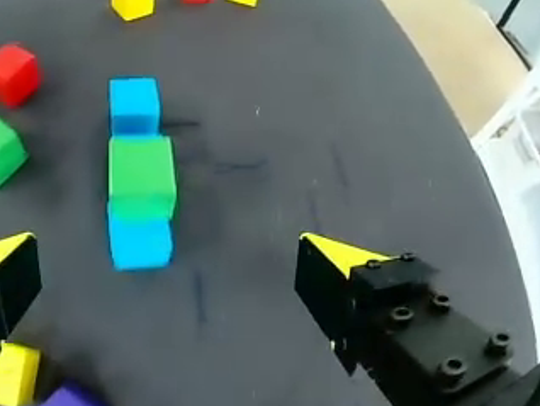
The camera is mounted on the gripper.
Between the spot at column 386, row 14 and the stacked green cube near column 140, row 174, the greater distance from the camera belongs to the spot at column 386, row 14.
The offset in depth of the spot at column 252, row 36 relative to the spot at column 75, row 316 is 14 cm.
Measured point to point, the stacked green cube near column 140, row 174 and the spot at column 388, row 143 are 22 cm apart.
The additional distance from the camera to the spot at column 304, row 73, beyond the spot at column 61, row 259, is 13 cm.
The 3D distance between the spot at column 61, row 259 and the spot at column 112, row 325 comes to 5 cm.
From the viewpoint of this photo, the spot at column 112, row 325 is 17 cm away.
